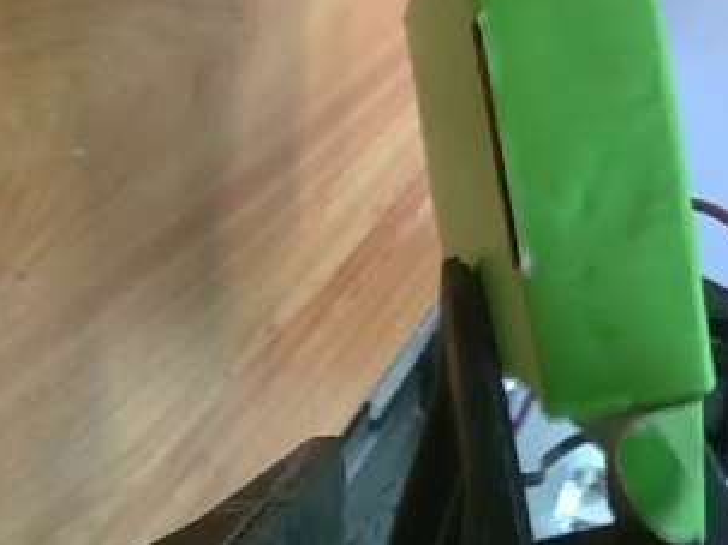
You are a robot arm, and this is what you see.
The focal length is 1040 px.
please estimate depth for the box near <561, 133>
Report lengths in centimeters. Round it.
Around 15 centimeters.
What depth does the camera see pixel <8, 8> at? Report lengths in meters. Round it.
Roughly 0.20 meters from the viewpoint.
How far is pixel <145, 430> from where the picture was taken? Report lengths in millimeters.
It's about 272 millimeters away.
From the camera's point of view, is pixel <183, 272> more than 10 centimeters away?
Yes
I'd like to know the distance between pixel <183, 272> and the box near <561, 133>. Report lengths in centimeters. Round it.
The distance is about 15 centimeters.
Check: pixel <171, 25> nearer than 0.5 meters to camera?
Yes
